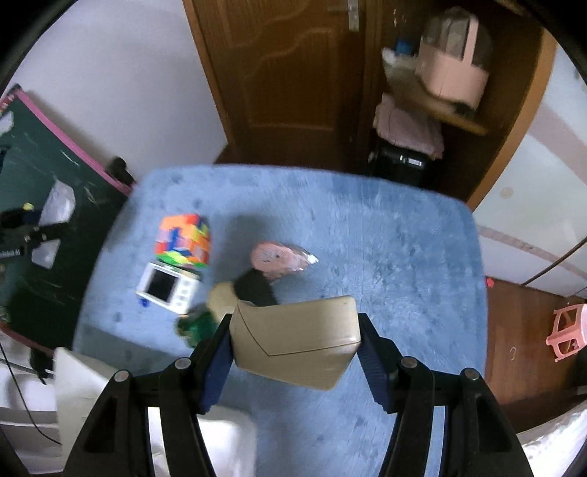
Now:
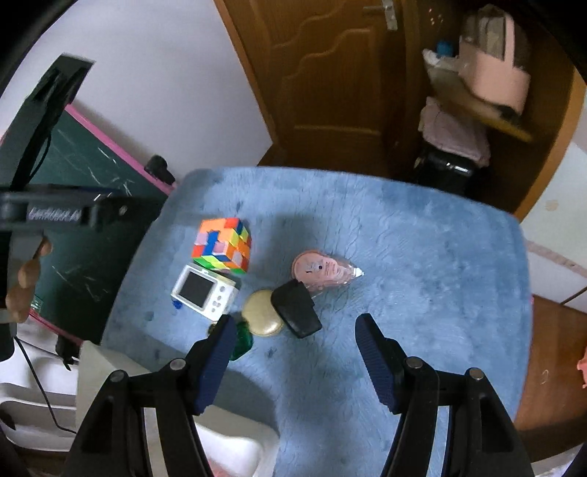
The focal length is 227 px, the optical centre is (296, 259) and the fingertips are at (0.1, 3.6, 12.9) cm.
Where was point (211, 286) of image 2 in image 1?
[175, 281]
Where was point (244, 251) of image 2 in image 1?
[205, 246]
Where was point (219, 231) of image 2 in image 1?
[180, 228]
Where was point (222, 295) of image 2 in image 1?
[187, 289]
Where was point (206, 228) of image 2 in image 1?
[167, 226]
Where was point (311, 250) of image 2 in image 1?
[267, 240]
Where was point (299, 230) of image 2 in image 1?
[255, 223]
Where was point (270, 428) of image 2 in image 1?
[244, 413]
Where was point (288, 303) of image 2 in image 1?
[249, 292]
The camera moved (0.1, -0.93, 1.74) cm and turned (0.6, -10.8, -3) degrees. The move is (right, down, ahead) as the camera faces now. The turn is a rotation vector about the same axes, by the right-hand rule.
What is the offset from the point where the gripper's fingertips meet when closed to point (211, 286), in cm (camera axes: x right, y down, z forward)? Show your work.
Same point in image 1: (175, 281)
Lens distortion: too large to triangulate
Depth ~ 27.3 cm
Right of the camera ~ -10.9 cm
Down from the camera ~ 3.4 cm
From the fingertips = (right, down, depth) - fingertips = (-10.9, 3.4, 27.3) - (0.1, 3.6, 12.9) = (-11.0, -0.2, 14.4) cm
If I closed now, would that point be between the fingertips? no
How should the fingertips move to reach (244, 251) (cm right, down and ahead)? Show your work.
Same point in image 1: (205, 246)
Lens distortion: small
Without the rotation = (205, 246) rotated by (-0.6, 10.8, 3) degrees = (252, 246)
Parallax in x = 252 - 244 = 8 px, too small to triangulate
Depth ~ 28.8 cm
Right of the camera ~ -6.8 cm
Down from the camera ~ -1.0 cm
From the fingertips = (right, down, depth) - fingertips = (-6.8, -1.0, 28.8) - (0.1, 3.6, 12.9) = (-6.9, -4.6, 15.9) cm
If I closed now, would that point be between the fingertips? no
